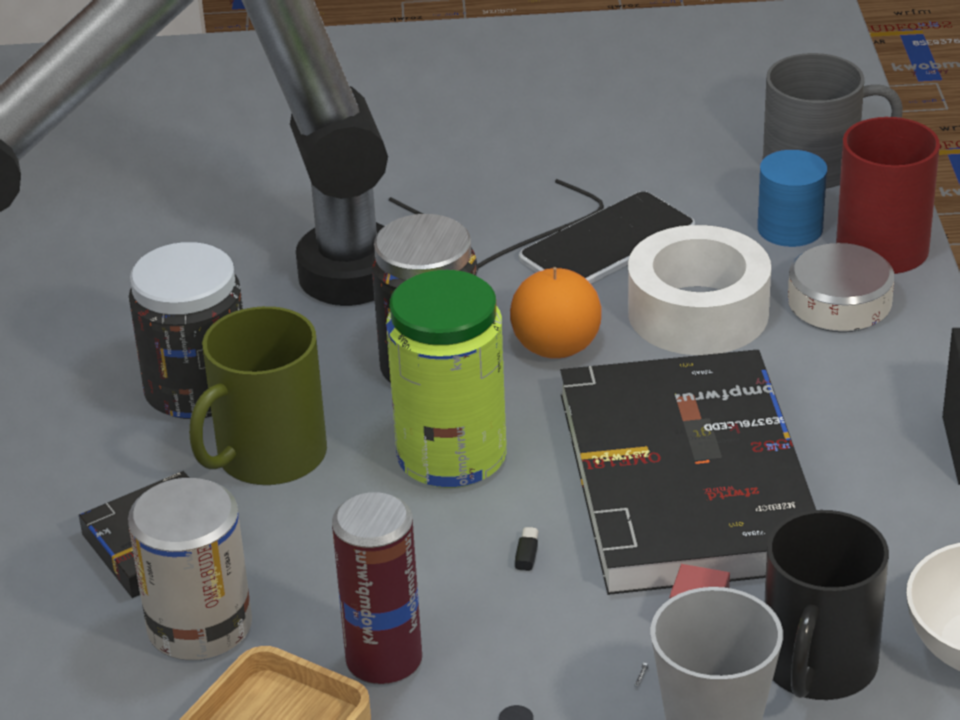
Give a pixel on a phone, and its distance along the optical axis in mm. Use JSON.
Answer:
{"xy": [604, 237], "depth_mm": 1975}

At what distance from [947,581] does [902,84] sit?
246.6cm

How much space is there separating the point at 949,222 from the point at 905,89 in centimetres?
40.8

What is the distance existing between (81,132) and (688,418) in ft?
2.369

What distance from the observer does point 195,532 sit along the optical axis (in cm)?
153.6

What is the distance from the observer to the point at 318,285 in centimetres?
191.4

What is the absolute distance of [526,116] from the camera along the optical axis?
84.81 inches

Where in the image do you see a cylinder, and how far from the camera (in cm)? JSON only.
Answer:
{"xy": [791, 198], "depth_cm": 193.9}

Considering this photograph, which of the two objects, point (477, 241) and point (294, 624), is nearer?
point (294, 624)

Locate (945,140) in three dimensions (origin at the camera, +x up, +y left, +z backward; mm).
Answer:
(362, -769, -3802)

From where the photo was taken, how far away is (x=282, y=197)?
6.755 feet

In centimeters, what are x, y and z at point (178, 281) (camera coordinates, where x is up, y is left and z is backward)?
(6.0, 23.0, -175.6)

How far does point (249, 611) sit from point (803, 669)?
39.0 cm

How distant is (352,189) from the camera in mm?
1860

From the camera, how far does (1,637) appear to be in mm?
1621

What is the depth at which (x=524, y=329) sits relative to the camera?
1.823 m

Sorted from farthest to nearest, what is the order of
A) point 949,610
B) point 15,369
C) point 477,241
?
1. point 477,241
2. point 15,369
3. point 949,610

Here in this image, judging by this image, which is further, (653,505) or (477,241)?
(477,241)

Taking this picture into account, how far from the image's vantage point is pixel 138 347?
1788 millimetres
